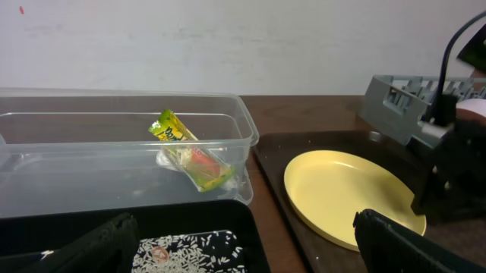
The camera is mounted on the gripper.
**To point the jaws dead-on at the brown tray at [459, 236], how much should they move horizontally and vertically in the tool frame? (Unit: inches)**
It's 11 in right and 7 in down.

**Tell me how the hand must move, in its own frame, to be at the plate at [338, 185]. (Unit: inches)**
Move the gripper 5 in right, 6 in down and 9 in forward.

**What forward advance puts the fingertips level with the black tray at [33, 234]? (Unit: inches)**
About 4 in, forward only.

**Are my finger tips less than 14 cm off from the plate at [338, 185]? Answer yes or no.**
No.

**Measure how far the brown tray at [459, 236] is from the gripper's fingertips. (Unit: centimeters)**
Around 36 cm to the brown tray at [459, 236].

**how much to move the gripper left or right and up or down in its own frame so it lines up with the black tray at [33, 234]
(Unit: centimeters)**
Shift 20 cm left and 11 cm down.

